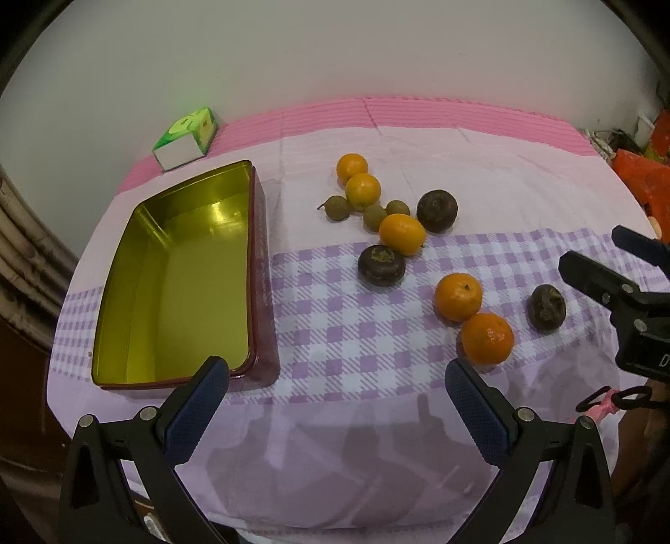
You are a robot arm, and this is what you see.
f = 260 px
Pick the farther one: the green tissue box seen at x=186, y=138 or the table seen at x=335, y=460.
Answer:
It would be the green tissue box.
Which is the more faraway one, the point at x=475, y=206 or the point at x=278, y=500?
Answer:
The point at x=475, y=206 is further.
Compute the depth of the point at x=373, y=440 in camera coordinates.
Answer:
The camera is 15.1 centimeters from the point at x=373, y=440.
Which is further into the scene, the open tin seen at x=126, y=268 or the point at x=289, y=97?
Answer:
That would be the point at x=289, y=97.
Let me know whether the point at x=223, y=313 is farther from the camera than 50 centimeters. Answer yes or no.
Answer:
no
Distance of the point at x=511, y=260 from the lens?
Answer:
I'd estimate 21.1 centimeters.
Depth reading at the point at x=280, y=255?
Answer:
Close to 24.0 centimeters.
